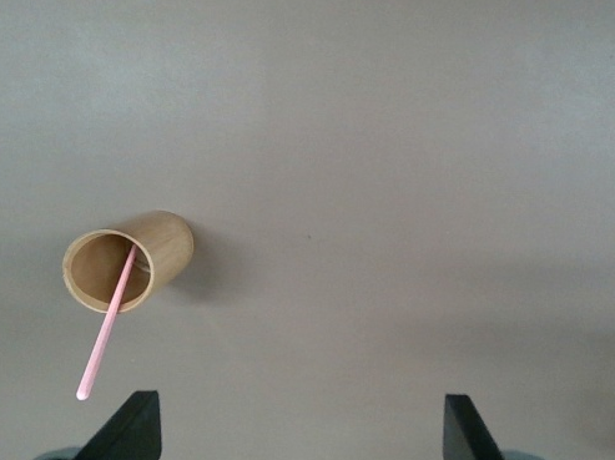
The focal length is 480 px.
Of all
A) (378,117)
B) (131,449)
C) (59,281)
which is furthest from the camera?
(59,281)

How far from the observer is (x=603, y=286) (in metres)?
0.542

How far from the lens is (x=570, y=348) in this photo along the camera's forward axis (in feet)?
1.832

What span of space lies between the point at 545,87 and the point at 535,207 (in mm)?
132

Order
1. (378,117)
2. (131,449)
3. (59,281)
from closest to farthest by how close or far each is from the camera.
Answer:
(131,449)
(378,117)
(59,281)

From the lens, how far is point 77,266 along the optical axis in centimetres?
45.8

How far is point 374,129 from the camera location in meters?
0.528

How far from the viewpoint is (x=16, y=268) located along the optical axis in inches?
22.97

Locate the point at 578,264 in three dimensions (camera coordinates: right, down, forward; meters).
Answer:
(0.315, 0.041, 0.540)

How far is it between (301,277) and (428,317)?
15.7 cm

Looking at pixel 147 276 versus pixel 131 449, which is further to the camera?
pixel 147 276

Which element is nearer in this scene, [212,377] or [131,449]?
[131,449]

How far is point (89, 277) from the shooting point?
1.566 ft

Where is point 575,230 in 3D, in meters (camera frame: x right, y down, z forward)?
(0.308, 0.000, 0.533)

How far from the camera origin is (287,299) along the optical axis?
570mm

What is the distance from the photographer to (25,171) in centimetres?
56.2

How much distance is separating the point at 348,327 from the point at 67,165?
36.9cm

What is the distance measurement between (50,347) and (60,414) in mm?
89

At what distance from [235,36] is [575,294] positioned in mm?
485

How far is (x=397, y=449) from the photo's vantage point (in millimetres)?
596

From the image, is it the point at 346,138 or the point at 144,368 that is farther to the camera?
the point at 144,368

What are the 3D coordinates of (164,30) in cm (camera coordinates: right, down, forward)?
(-15.3, -21.4, 52.4)

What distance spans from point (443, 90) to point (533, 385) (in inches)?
14.55
